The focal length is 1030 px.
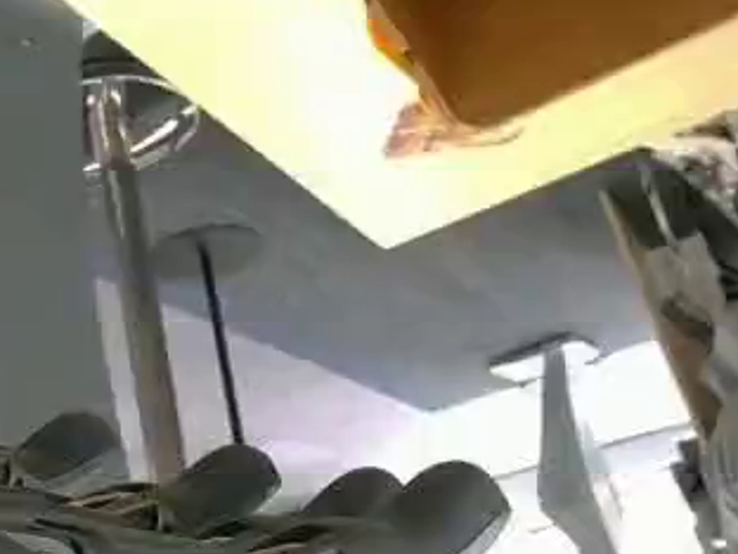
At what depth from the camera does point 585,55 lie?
0.307 m

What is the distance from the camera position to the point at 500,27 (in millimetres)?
320

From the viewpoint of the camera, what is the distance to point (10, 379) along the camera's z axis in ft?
3.754

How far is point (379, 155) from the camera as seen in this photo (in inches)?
23.63
